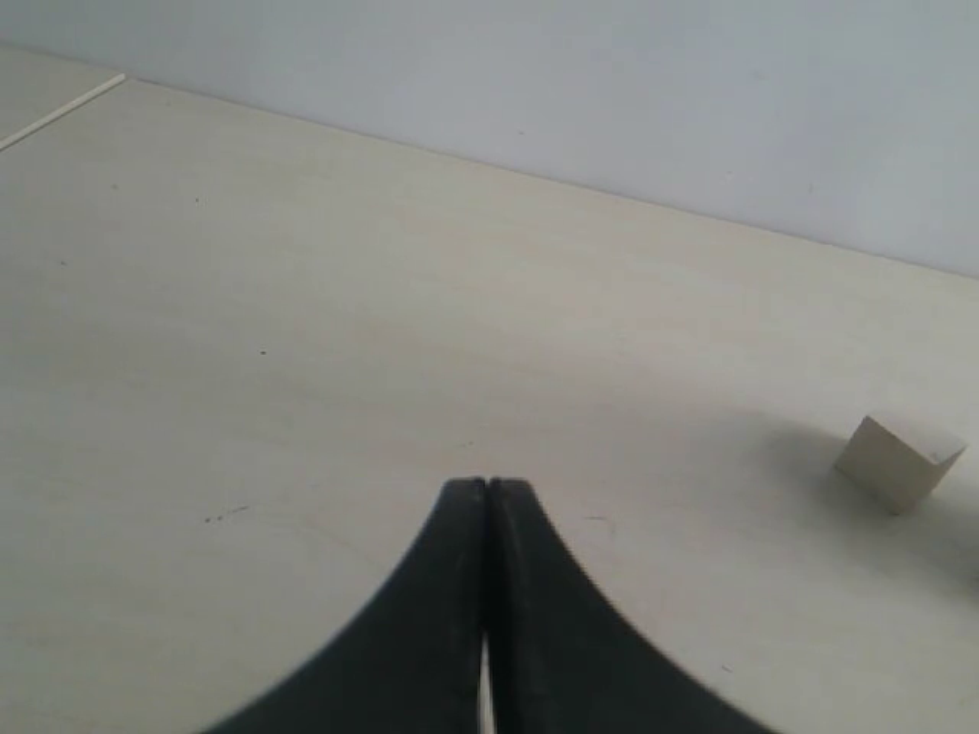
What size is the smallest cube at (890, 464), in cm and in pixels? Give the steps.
Real span ≈ 4.5 cm
Edges: (868, 493), (921, 425)
Apparent span = √((921 − 868)² + (493 − 425)²) = 86 px
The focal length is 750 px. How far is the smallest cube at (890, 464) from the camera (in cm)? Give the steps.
Distance from the camera = focal length × real span / apparent span = 750 × 4.5 / 86 = 39.2 cm
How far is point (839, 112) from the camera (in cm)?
60.1
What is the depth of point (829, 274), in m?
0.620
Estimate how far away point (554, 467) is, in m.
0.384
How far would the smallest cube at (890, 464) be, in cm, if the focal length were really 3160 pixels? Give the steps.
Distance from the camera = focal length × real span / apparent span = 3160 × 4.5 / 86 = 165.3 cm
